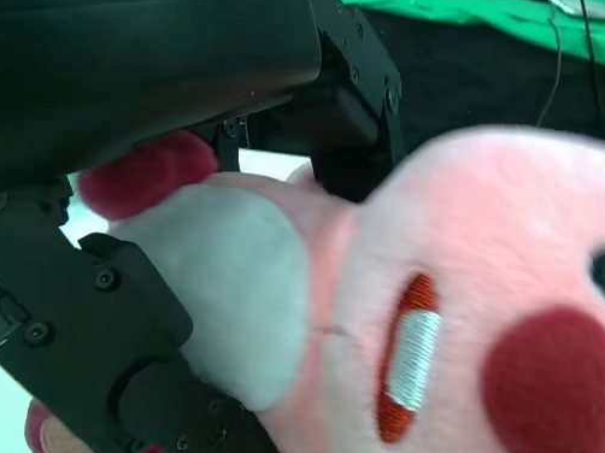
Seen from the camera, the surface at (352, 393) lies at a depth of 0.09 metres.
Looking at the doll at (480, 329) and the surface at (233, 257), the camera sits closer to the doll at (480, 329).
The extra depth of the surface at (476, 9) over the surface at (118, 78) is 0.59 metres.
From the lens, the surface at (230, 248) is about 0.10 metres away.
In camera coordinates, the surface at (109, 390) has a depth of 0.09 metres.
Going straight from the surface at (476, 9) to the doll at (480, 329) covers 0.70 metres.
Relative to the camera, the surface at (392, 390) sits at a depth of 0.08 metres.
